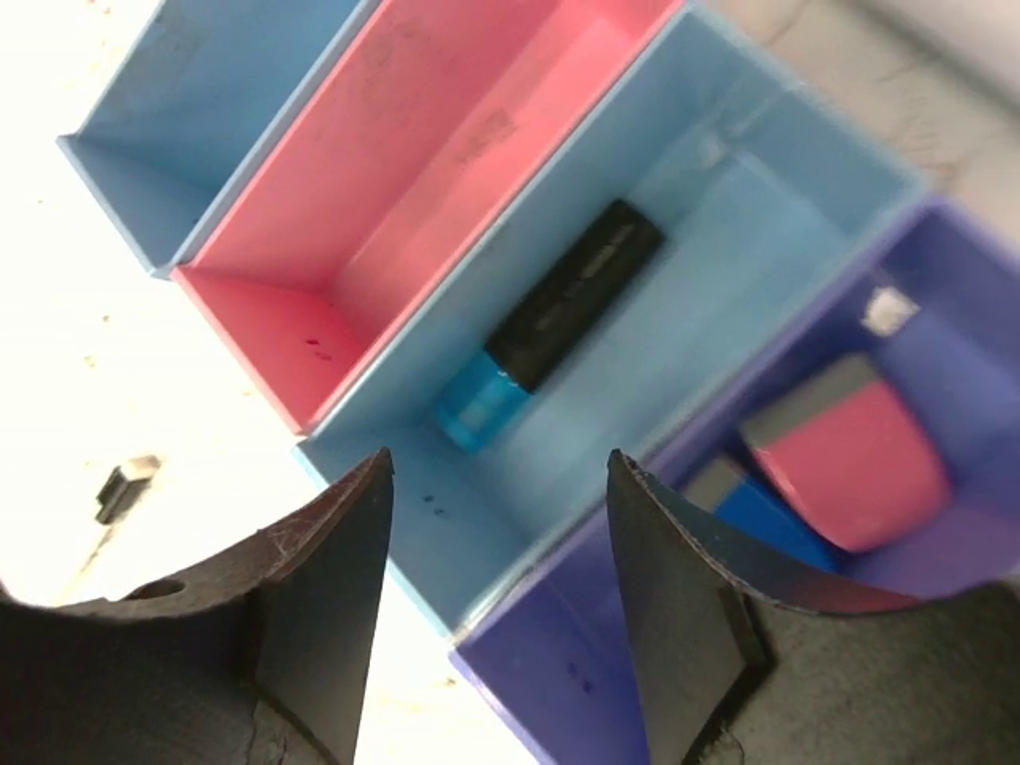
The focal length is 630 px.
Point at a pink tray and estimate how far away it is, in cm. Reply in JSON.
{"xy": [443, 107], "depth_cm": 23.4}
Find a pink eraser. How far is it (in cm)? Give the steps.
Location: (840, 445)
Endpoints: (800, 385), (901, 537)
Size in the image = sqrt((901 - 800)**2 + (537 - 385)**2) = 182 px
True size ~ 5.3 cm
Distance from the camera = focal length * true size / size in the image = 630 * 5.3 / 182 = 18.3 cm
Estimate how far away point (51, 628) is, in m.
0.04
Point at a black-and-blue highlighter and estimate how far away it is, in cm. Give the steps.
Location: (561, 309)
Endpoints: (450, 437), (641, 214)
Size in the image = sqrt((641 - 450)**2 + (437 - 214)**2) = 294 px
True size ~ 10.5 cm
Distance from the camera = focal length * true size / size in the image = 630 * 10.5 / 294 = 22.5 cm
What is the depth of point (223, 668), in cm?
6.1
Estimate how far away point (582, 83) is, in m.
0.23
